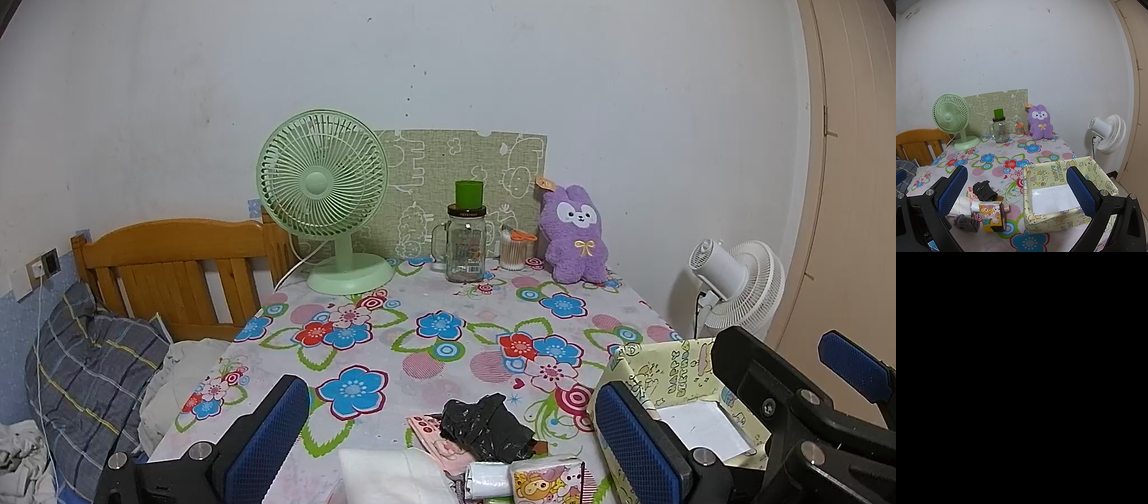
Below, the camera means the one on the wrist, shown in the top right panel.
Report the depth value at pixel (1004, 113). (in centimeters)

Roughly 76.6 cm.

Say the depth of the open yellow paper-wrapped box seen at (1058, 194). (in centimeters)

Roughly 28.4 cm.

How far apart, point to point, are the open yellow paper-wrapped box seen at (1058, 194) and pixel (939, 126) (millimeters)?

Roughly 637 mm.

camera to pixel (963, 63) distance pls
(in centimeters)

Roughly 64.1 cm.

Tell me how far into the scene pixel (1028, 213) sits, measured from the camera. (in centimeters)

Roughly 15.9 cm.

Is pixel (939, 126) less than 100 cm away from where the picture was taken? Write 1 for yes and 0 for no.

1

